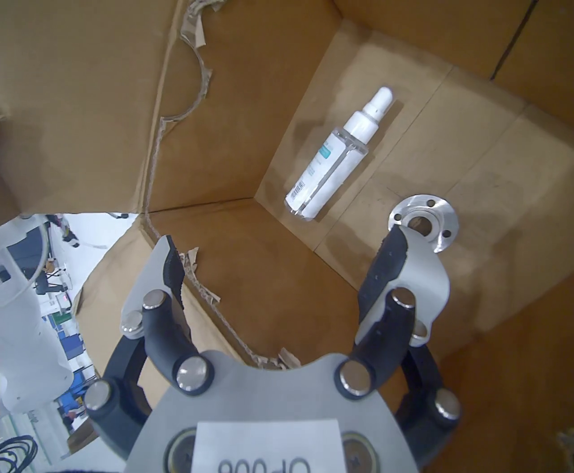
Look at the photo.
pixel (303, 122) vs pixel (93, 315) nearer: Pixel (93, 315).
farther object (pixel (280, 464) | pixel (135, 12)): Pixel (135, 12).
estimated depth of pixel (341, 254): 10 in.
less depth (pixel (173, 141) vs pixel (204, 366)): Pixel (204, 366).
